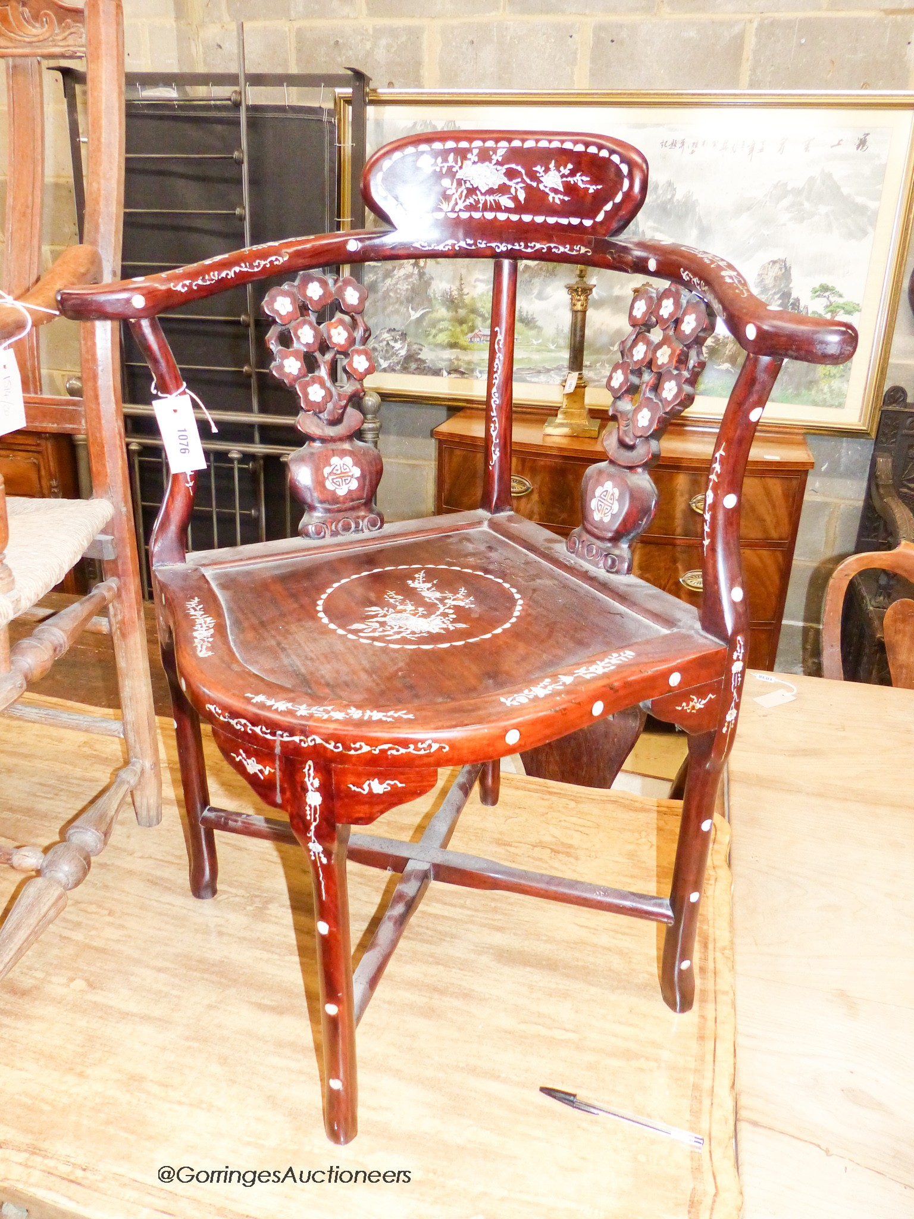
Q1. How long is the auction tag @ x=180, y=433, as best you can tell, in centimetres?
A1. 7.2 centimeters end to end.

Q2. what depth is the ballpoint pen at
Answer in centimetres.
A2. Approximately 105.2 centimeters.

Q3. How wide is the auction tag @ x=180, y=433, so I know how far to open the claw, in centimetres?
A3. That'd be about 3.2 centimeters.

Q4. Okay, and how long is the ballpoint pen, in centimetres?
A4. 14.4 centimeters or so.

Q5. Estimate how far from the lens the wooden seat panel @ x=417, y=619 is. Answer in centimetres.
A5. It's about 104.1 centimeters away.

